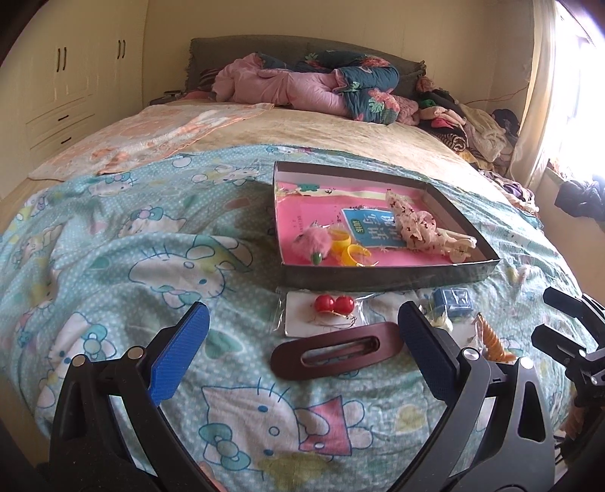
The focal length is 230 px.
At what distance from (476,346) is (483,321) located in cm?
3.5

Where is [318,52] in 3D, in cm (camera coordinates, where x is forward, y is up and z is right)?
(125.7, 134.3, 11.8)

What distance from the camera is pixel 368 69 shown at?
1077 mm

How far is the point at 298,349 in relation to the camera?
0.16m

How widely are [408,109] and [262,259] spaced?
5.800 ft

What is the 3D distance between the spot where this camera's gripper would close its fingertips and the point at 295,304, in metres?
0.06

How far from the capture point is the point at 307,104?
1.09 metres

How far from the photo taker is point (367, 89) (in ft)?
3.50

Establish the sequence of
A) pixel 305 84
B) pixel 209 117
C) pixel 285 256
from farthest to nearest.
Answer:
pixel 305 84, pixel 209 117, pixel 285 256

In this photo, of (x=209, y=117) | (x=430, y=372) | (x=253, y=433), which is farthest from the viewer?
(x=209, y=117)

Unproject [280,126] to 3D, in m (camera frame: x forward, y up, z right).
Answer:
(0.703, 0.376, -0.073)

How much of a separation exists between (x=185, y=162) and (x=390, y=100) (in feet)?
3.76

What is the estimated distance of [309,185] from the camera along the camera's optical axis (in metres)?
0.38

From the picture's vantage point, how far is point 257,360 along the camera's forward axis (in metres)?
0.16

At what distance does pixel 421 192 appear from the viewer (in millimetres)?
409

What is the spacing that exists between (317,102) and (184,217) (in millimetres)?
1093

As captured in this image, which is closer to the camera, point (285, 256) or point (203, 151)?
point (285, 256)

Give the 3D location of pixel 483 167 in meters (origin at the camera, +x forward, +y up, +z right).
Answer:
(1.329, 0.564, 1.395)

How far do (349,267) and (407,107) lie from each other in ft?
5.81

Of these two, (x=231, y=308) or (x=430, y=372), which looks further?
(x=231, y=308)

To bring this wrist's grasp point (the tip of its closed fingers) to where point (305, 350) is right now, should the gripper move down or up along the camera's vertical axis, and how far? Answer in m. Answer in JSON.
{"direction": "down", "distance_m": 0.045}

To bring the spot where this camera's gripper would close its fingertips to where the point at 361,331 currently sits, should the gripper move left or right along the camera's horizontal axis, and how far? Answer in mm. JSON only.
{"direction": "right", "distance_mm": 46}

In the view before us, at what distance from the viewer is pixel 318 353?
160mm

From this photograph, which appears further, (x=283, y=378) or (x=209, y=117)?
(x=209, y=117)

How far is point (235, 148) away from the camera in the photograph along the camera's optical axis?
45.4 cm

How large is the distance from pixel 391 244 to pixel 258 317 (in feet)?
0.62

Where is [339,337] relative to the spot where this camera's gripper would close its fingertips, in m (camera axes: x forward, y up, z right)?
(0.033, -0.037, 0.029)
